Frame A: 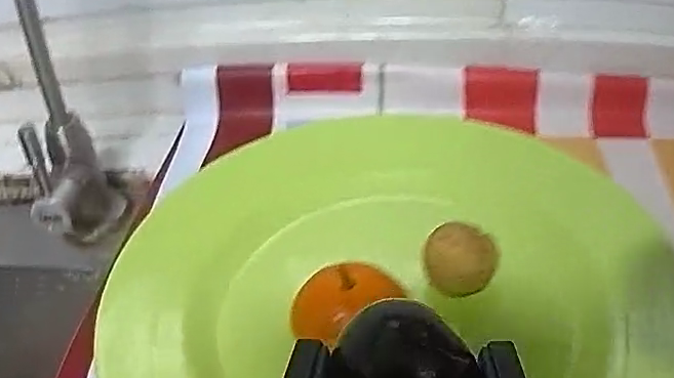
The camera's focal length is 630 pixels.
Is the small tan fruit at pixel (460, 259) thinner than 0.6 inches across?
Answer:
no
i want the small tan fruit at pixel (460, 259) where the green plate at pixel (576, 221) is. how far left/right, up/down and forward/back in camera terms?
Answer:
right by 2.1 inches, up by 0.5 inches, forward by 1.2 inches
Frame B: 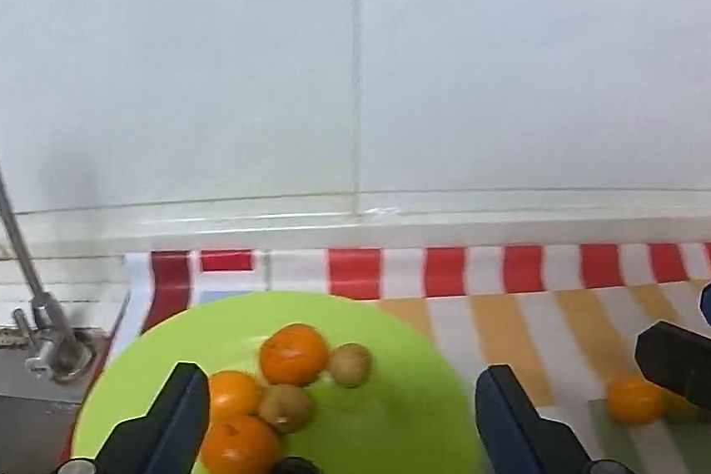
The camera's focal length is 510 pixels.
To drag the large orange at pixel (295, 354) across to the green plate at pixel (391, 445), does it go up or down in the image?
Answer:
down
